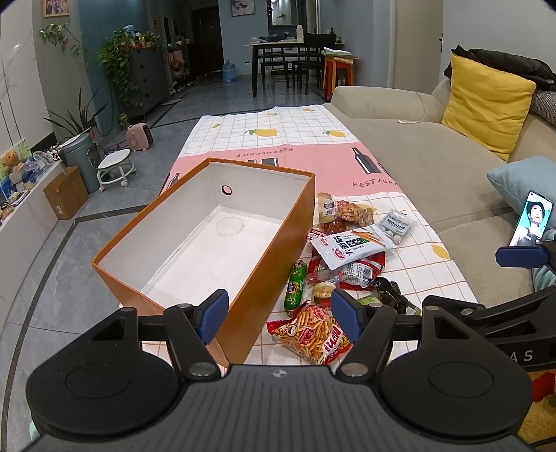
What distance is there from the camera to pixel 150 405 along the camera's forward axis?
1.68 inches

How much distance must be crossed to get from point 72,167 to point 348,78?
9.327 ft

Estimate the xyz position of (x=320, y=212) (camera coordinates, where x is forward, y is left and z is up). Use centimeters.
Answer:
(50.7, -8.1, 4.0)

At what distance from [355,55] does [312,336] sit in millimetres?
3002

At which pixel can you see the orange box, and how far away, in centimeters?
(264, 278), 29.6 centimeters

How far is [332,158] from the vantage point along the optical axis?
2.324 ft

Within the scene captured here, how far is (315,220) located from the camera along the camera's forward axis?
1.673ft

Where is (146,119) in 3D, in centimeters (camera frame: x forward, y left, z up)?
(278.8, 169.4, 145.0)

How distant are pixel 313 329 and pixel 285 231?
0.126 meters

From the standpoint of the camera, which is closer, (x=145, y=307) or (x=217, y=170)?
(x=145, y=307)

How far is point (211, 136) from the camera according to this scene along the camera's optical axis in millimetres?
895

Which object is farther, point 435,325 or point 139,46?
point 139,46

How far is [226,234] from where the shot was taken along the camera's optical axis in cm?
48.6

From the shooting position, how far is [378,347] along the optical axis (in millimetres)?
70

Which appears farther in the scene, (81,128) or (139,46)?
(139,46)

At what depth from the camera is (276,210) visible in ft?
1.629

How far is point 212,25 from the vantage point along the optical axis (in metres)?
4.125

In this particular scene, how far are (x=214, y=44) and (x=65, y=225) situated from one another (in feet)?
16.988
